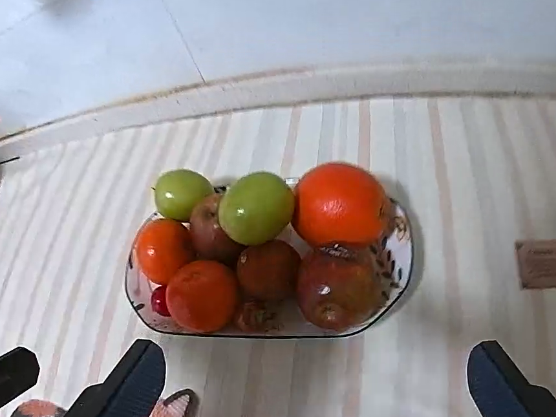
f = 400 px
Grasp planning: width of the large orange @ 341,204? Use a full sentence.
The real-world width of the large orange @ 341,204 is close to 7.5 cm.
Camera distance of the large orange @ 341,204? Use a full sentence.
The estimated depth of the large orange @ 341,204 from the camera is 30.7 cm.
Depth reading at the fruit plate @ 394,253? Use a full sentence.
The distance between the lens and the fruit plate @ 394,253 is 34.2 cm.
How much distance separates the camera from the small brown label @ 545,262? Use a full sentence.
From the viewpoint of this photo, the small brown label @ 545,262 is 32.8 cm away.
